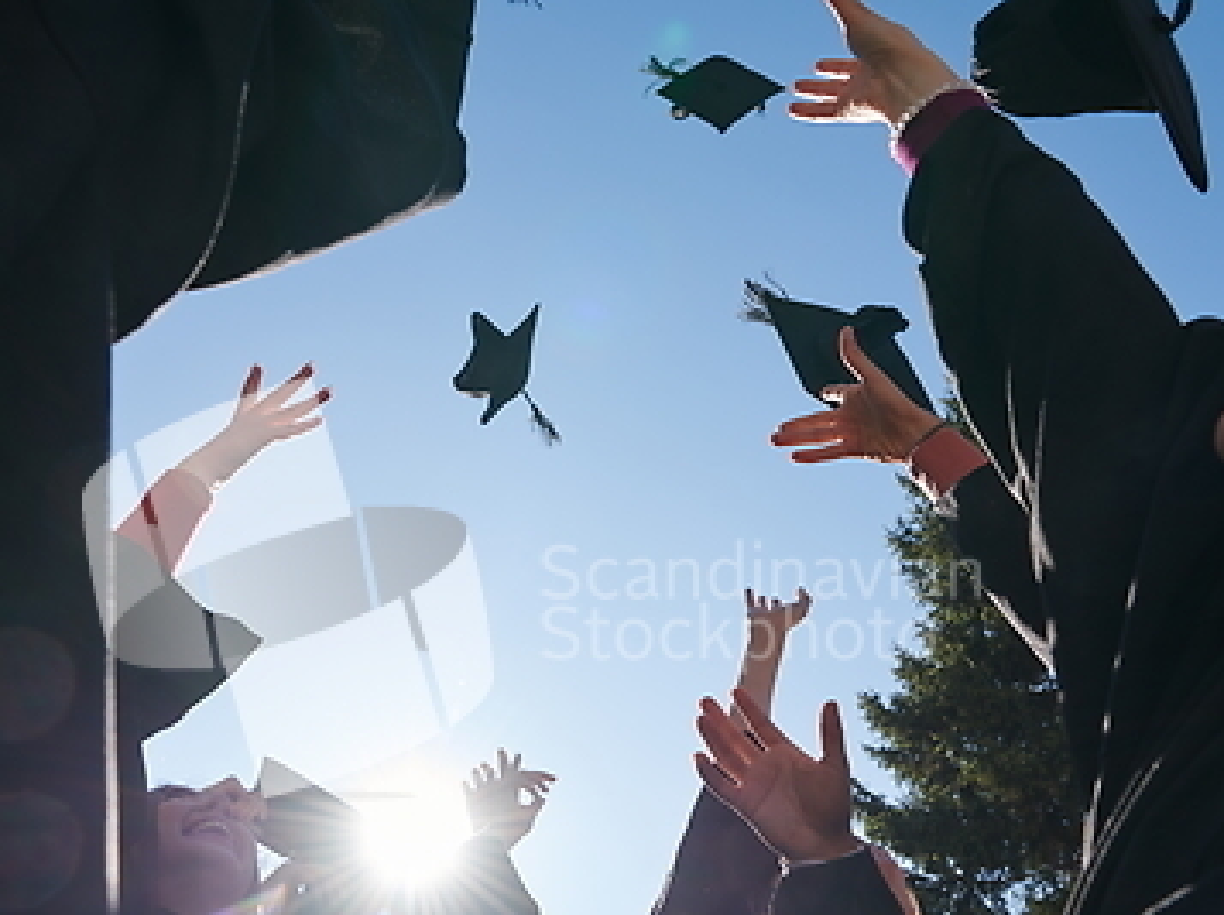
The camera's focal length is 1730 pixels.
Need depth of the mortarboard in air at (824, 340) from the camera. About 232.2 centimetres.
